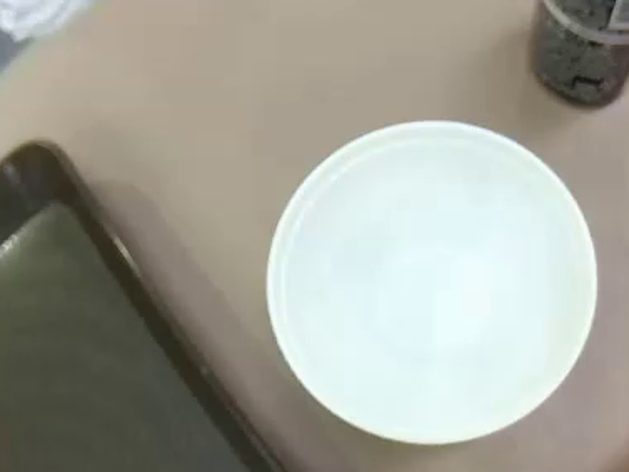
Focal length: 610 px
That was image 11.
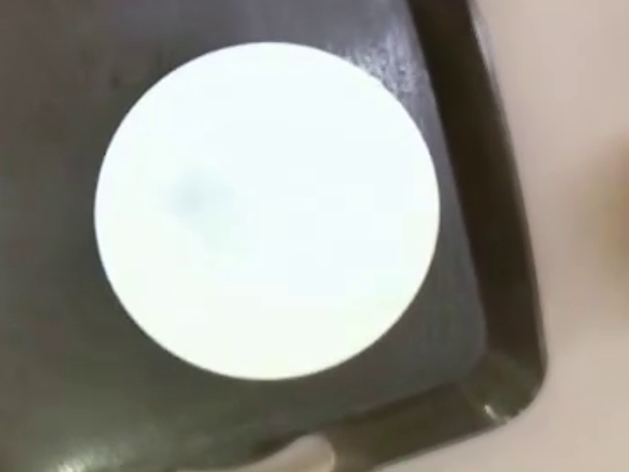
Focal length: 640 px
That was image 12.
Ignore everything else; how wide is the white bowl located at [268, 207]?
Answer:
Looks like 11.0 cm.
